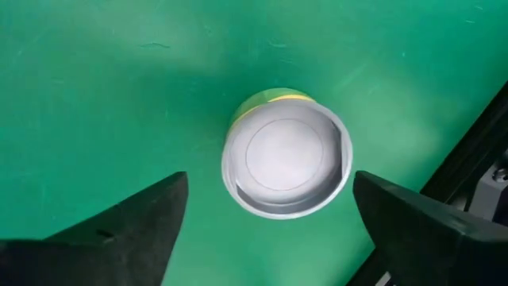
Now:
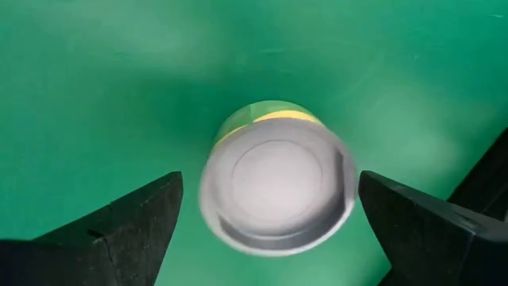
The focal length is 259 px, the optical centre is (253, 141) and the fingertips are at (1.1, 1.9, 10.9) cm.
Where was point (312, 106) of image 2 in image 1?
[315, 93]
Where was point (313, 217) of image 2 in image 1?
[314, 187]
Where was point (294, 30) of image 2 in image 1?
[298, 28]
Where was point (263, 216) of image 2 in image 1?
[272, 186]
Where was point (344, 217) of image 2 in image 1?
[341, 185]
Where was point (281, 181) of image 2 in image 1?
[288, 155]
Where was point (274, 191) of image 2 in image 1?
[282, 163]
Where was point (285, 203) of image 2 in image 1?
[291, 175]
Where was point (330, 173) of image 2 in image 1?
[330, 148]
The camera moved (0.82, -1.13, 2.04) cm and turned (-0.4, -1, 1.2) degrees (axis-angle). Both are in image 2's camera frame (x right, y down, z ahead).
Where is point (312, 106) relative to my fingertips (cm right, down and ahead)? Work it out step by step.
Same point in image 1: (315, 93)
Lens distortion: small
Without the rotation = (315, 93) rotated by (0.4, 1, -1.2) degrees = (319, 90)
Disparity in y = 90 − 106 = -16 px
Pixels from centre = 90 − 141 = -51 px
Depth = (focal length × move down − pixels from centre × move ahead) / disparity = (259 × (-1.13) − (-51) × 2.04) / (-16) = (-292.67 − (-104.04)) / (-16) = -188.63 / (-16) = 11.8 cm
Right of the camera = (x − centre x) × depth / focal length = (312 − 253) × 11.8 / 259 = 2.7 cm
Down from the camera = (y − centre y) × depth / focal length = (106 − 141) × 11.8 / 259 = -1.6 cm
Offset = (right, down, depth) − fingertips = (2.7, -1.6, 11.8) − (1.1, 1.9, 10.9) = (1.6, -3.5, 0.9) cm
Would closing now pinch that exact spot? no
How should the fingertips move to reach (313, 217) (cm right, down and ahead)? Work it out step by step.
Same point in image 1: (314, 187)
Lens distortion: small
Without the rotation = (314, 187) rotated by (0.4, 1, -1.2) degrees = (320, 184)
Disparity in y = 184 − 217 = -33 px
Pixels from centre = 184 − 141 = 43 px
Depth = (focal length × move down − pixels from centre × move ahead) / disparity = (259 × (-1.13) − 43 × 2.04) / (-33) = (-292.67 − 87.72) / (-33) = -380.39 / (-33) = 11.5 cm
Right of the camera = (x − centre x) × depth / focal length = (313 − 253) × 11.5 / 259 = 2.7 cm
Down from the camera = (y − centre y) × depth / focal length = (217 − 141) × 11.5 / 259 = 3.4 cm
Offset = (right, down, depth) − fingertips = (2.7, 3.4, 11.5) − (1.1, 1.9, 10.9) = (1.6, 1.5, 0.6) cm
Would closing now pinch that exact spot? maybe
